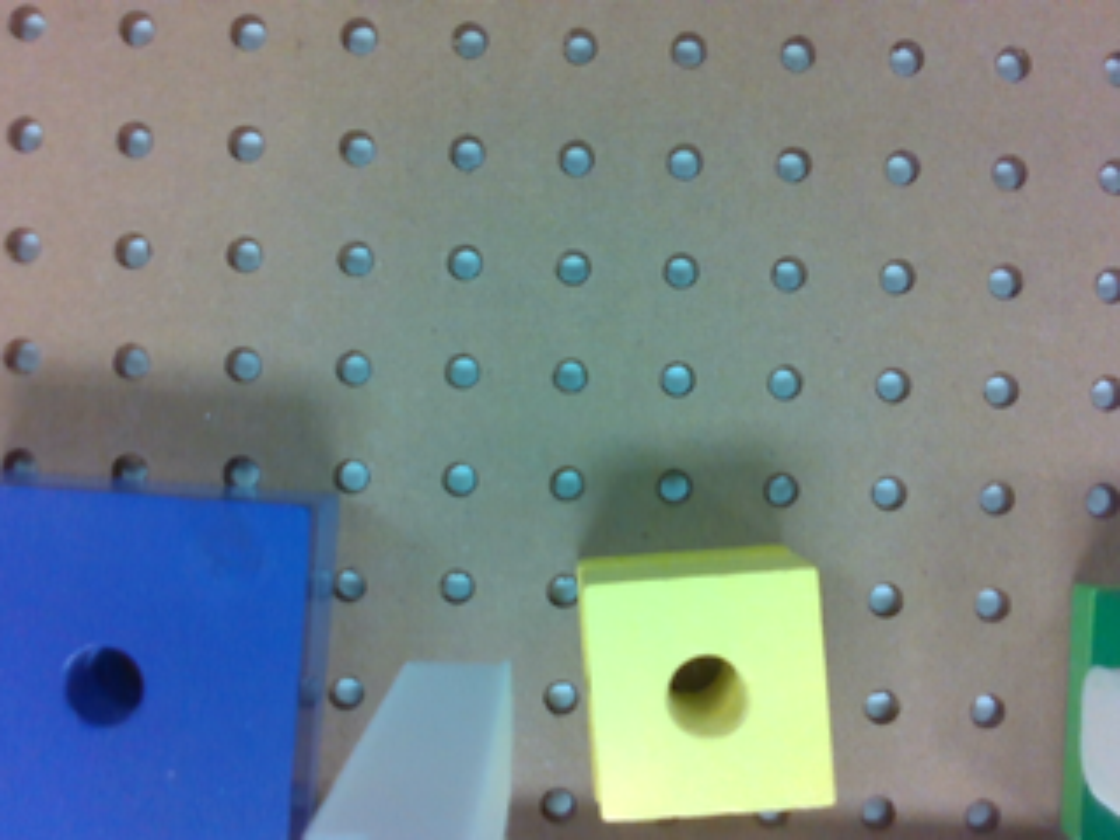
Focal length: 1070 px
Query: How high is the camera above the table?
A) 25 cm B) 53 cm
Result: A
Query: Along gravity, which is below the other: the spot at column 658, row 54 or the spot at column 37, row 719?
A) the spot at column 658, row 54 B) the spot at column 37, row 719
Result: A
